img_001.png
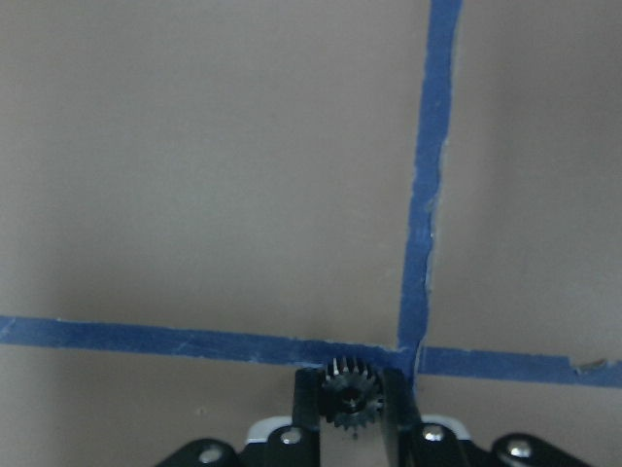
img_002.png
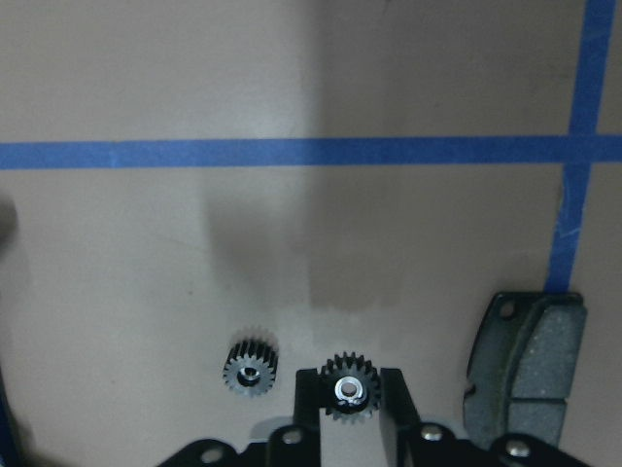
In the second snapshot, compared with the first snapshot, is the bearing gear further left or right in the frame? left
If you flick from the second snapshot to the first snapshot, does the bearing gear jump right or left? right
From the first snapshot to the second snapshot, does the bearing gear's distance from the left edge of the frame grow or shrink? shrink
